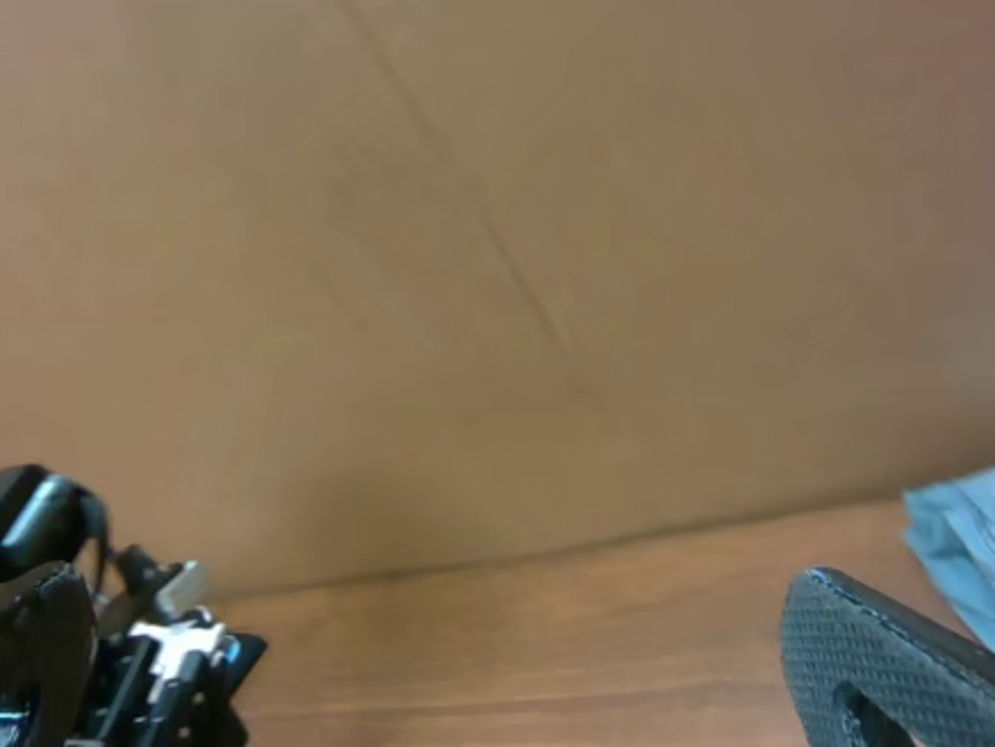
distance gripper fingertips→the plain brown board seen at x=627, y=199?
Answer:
The fingertips are 43.8 cm from the plain brown board seen at x=627, y=199.
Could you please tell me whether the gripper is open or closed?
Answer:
Open
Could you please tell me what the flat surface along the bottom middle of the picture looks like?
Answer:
A brown wood-grain surface
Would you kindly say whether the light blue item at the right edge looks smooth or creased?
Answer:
Creased
